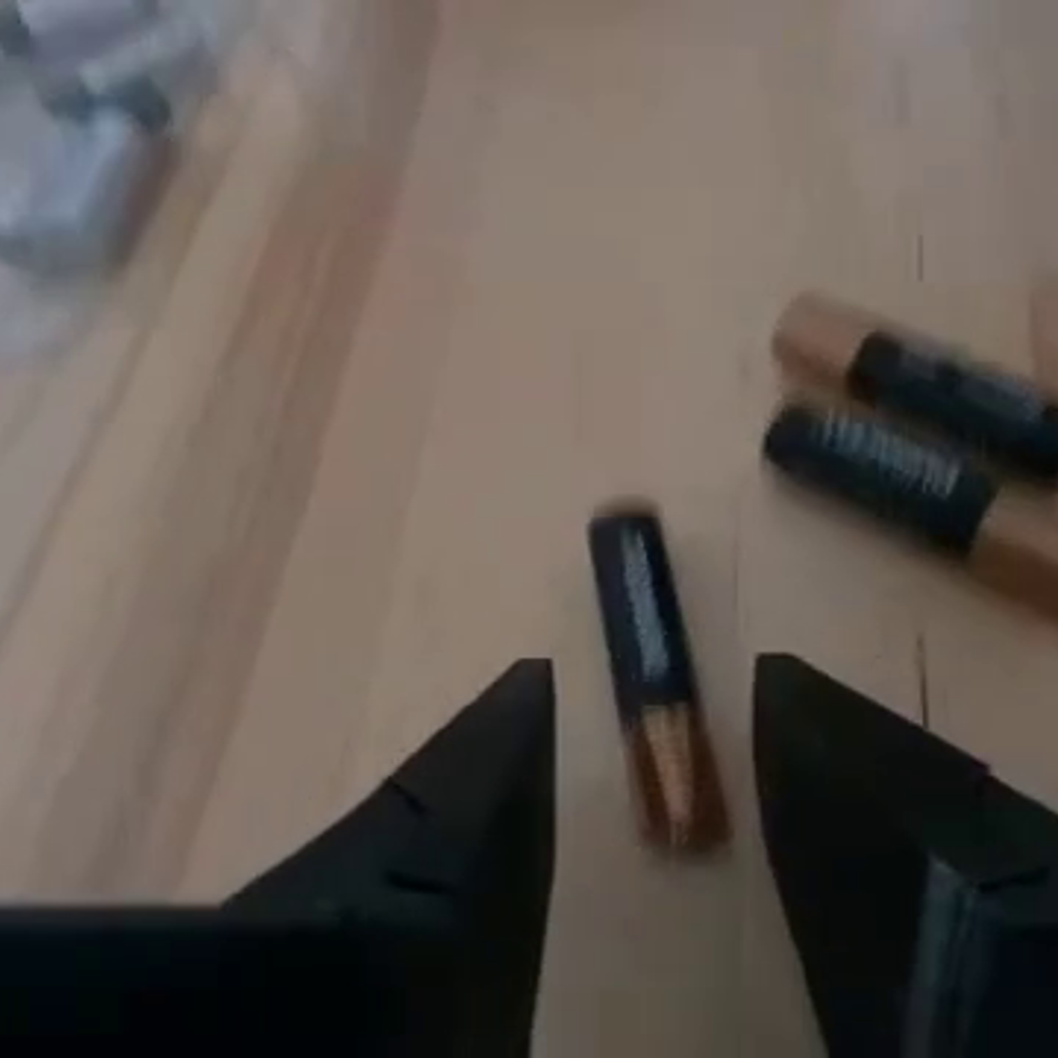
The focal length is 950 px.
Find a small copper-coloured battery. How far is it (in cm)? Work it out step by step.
Location: (909, 483)
Edge pixels: (920, 537), (960, 462)
Size in pixels = sqrt((960 - 920)^2 + (537 - 462)^2) = 85 px
True size ≈ 1.0 cm
Depth = focal length * true size / size in pixels = 950 * 1.0 / 85 = 11.2 cm
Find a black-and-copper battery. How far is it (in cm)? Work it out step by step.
Location: (648, 645)
Edge pixels: (613, 502), (690, 850)
Size in pixels = sqrt((690 - 613)^2 + (850 - 502)^2) = 356 px
True size ≈ 4.6 cm
Depth = focal length * true size / size in pixels = 950 * 4.6 / 356 = 12.3 cm
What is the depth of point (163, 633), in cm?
14.9
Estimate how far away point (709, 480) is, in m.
0.138
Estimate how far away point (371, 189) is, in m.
0.200
